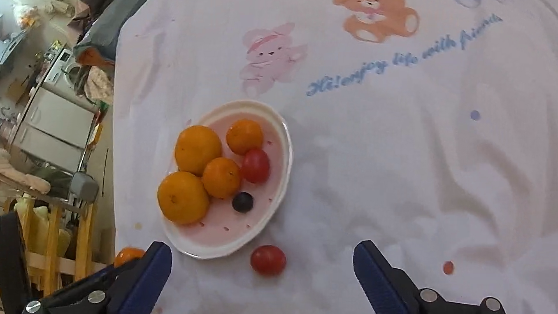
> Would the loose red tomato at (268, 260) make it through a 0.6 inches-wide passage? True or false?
False
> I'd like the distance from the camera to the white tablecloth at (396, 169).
In this image, the depth of the white tablecloth at (396, 169) is roughly 19.7 centimetres.
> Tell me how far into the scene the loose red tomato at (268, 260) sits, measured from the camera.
The loose red tomato at (268, 260) sits 21.8 centimetres from the camera.
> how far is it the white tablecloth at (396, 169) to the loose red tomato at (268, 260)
The white tablecloth at (396, 169) and the loose red tomato at (268, 260) sit about 13.8 centimetres from each other.
